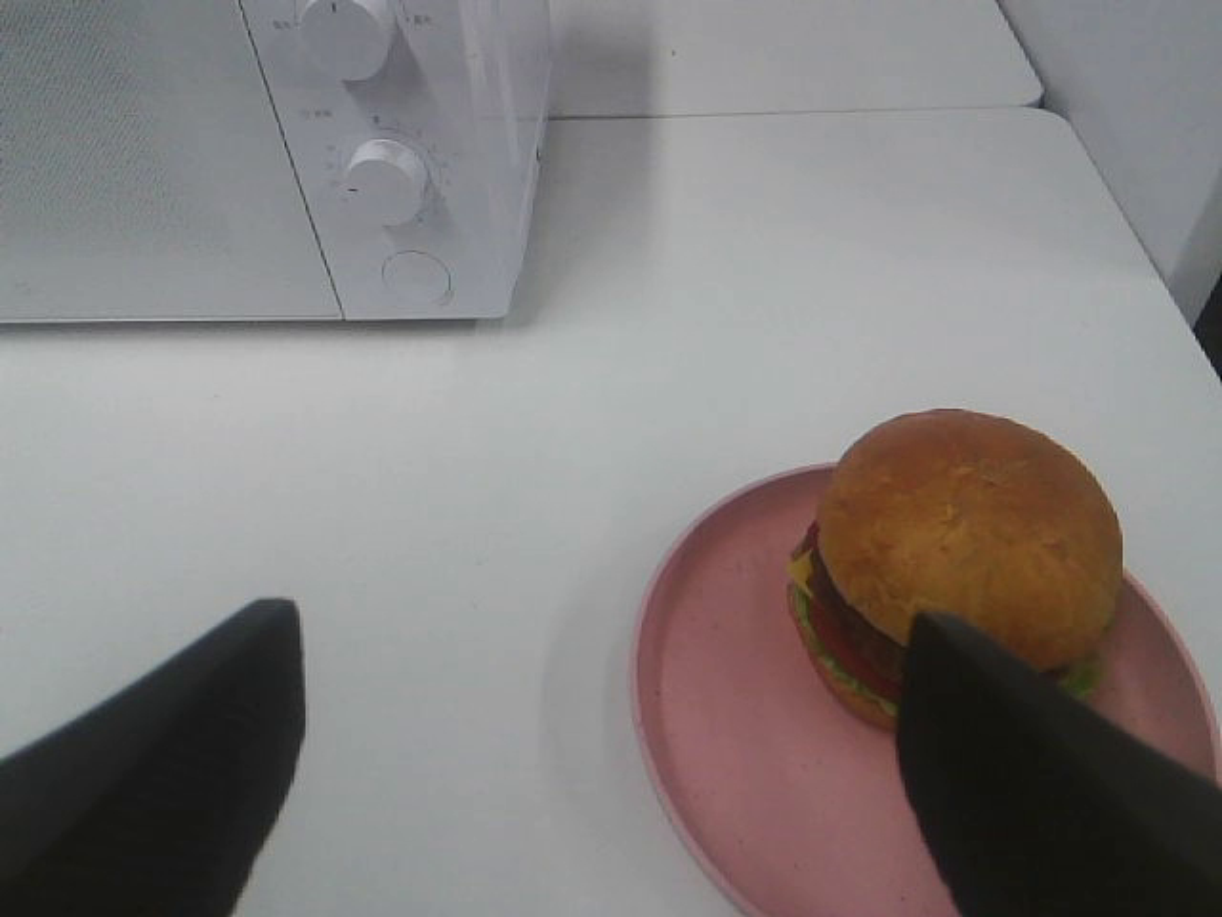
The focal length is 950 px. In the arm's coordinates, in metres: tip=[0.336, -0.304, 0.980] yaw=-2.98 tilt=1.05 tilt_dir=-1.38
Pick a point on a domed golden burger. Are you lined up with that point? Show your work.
Domed golden burger: pixel (965, 537)
Spot straight below the gripper: below the picture
Error right in the picture ≈ 0.109 m
Error up in the picture ≈ 0.108 m
Picture right, in the arm's axes = (cos(yaw), sin(yaw)) = (cos(-2.98), sin(-2.98)) = (-0.987, -0.161)
Picture up, in the arm's axes = (-sin(yaw), cos(yaw)) = (0.161, -0.987)
Move = error right · picture right + error up · picture up = 0.109 · (-0.987, -0.161) + 0.108 · (0.161, -0.987) = (-0.090, -0.124) m
Goal = tip + move = (0.336, -0.304) + (-0.090, -0.124) = (0.246, -0.428) m
Length of the move = √((-0.090)² + (-0.124)²) = 0.153 m
Lined up (within 0.02 m)? 0.153 ≥ 0.02, so no
